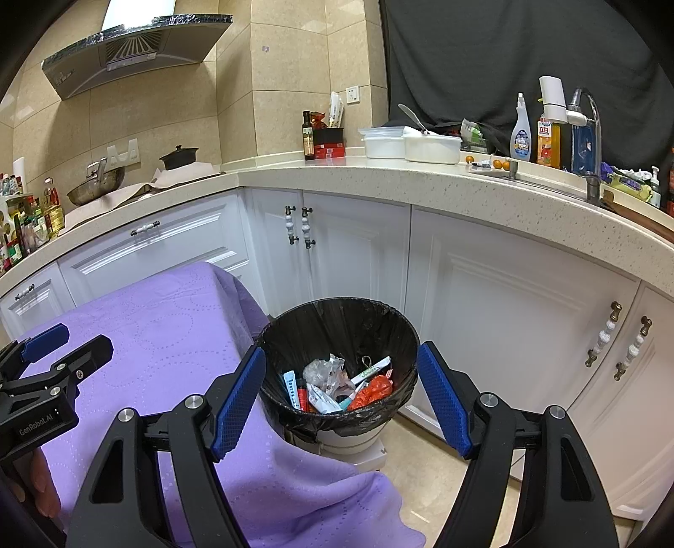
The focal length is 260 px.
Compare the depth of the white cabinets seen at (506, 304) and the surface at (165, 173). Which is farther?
surface at (165, 173)
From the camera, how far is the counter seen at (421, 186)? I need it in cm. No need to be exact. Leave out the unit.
39
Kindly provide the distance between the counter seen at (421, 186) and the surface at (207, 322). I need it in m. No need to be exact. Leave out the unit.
0.39
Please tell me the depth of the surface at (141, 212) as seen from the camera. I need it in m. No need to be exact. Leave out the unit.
0.67
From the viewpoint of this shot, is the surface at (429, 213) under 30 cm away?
no
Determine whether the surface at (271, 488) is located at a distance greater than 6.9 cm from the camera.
yes
